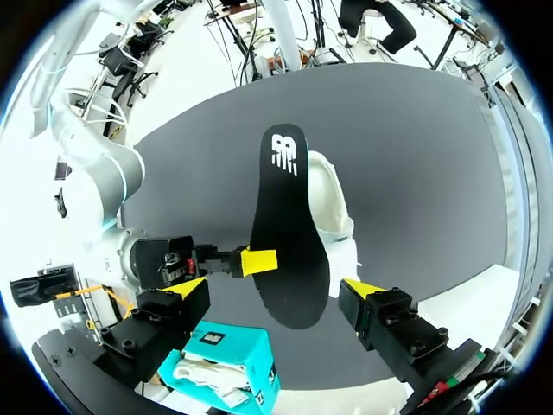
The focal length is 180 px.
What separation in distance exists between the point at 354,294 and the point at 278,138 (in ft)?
0.646

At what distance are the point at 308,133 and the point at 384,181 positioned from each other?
209mm

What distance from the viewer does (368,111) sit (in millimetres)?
360

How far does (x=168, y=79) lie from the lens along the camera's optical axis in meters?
1.590

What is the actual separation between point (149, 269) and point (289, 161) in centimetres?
21.4

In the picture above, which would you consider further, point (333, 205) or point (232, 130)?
point (232, 130)

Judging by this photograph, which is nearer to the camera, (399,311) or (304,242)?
(399,311)

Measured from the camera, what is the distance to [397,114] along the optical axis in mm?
340

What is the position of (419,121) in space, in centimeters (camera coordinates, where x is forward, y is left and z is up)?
(32.3, -38.1, 23.9)

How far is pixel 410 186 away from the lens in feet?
1.101

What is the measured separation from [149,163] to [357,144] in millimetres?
666

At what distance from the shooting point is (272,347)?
410mm

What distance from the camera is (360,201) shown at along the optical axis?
0.368m

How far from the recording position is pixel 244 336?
0.380 meters

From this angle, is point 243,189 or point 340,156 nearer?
point 340,156

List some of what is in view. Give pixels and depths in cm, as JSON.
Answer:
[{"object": "insole", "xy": [289, 234], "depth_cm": 20.0}, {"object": "shoe", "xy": [333, 208], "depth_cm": 31.4}]

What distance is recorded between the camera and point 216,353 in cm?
30.7

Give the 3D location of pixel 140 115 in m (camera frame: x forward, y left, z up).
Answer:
(1.697, 1.810, 1.300)
